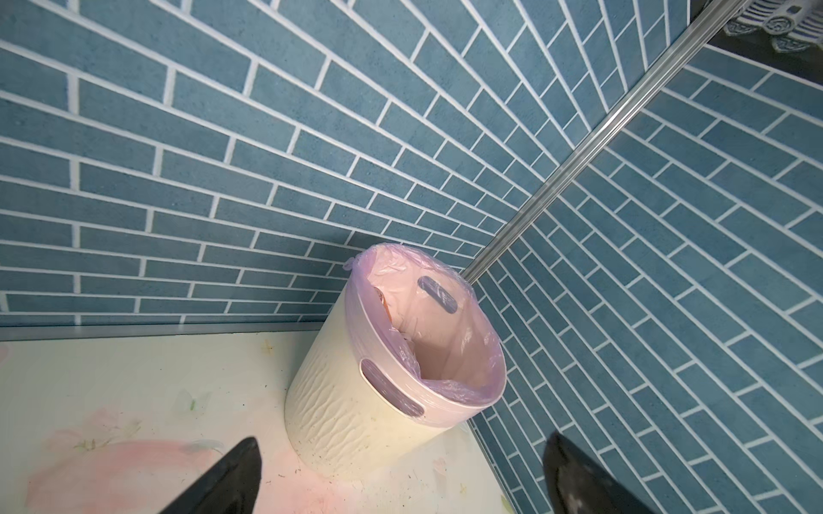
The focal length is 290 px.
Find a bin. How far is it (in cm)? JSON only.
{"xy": [404, 365], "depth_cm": 30.2}
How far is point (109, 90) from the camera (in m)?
0.266
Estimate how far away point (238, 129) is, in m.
0.333
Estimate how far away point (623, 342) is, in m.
0.578
